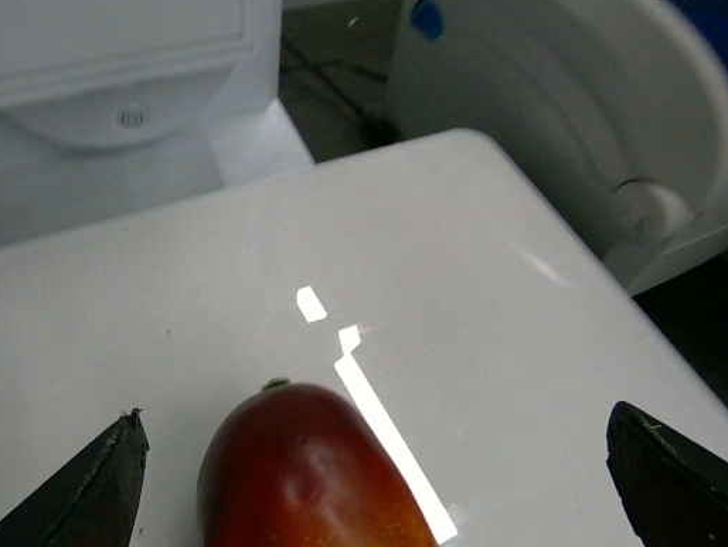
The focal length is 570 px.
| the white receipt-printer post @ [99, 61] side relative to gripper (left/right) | Left |
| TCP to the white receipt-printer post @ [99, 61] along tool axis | 7.7in |
